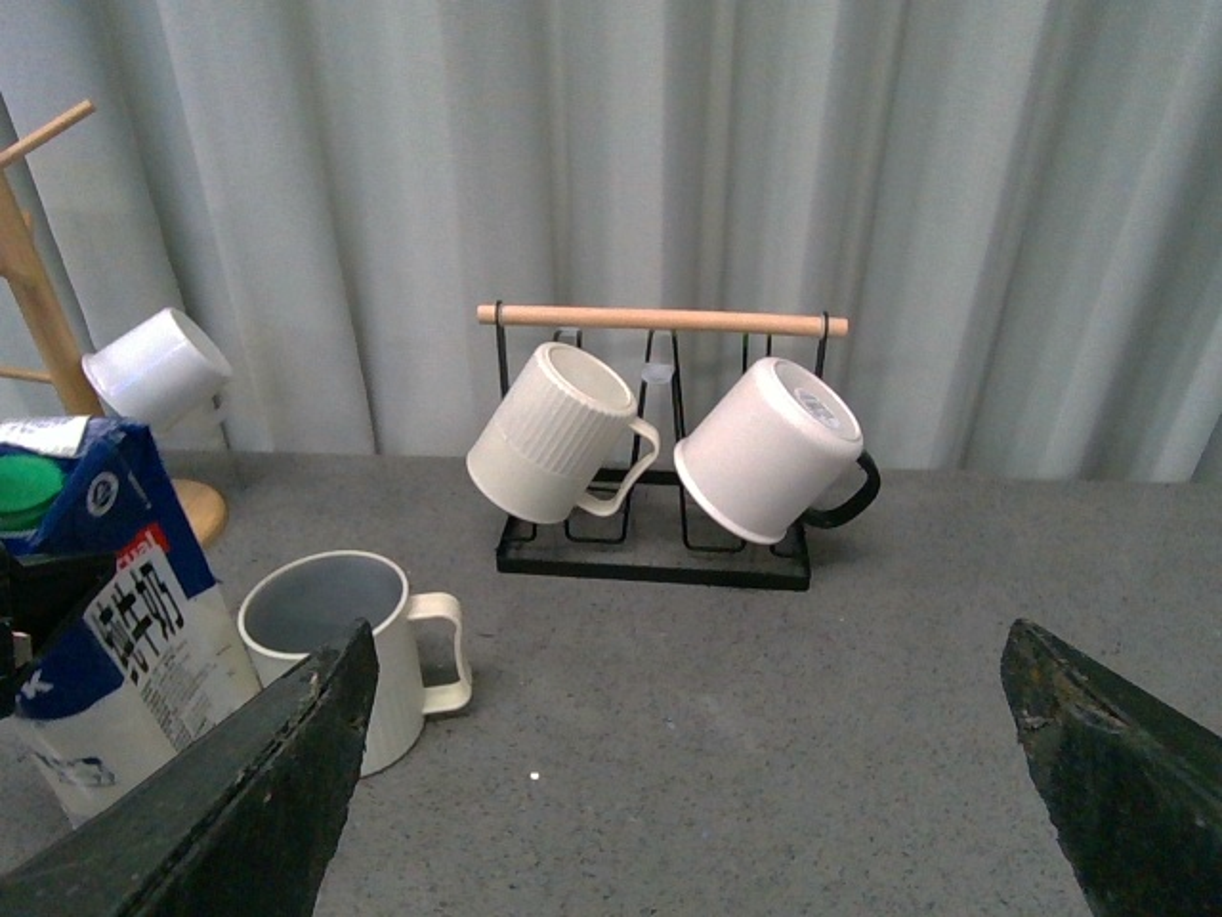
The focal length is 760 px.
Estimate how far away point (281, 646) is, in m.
0.404
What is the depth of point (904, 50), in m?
0.550
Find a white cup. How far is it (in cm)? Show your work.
Pixel: (159, 369)
Opposite edges: (133, 329), (184, 415)
Apparent size = √((184 - 133)² + (415 - 329)²) = 100 px
True size ≈ 6.7 cm
Distance = focal length · true size / apparent size = 760 · 6.7 / 100 = 50.9 cm
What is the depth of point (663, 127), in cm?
54.6
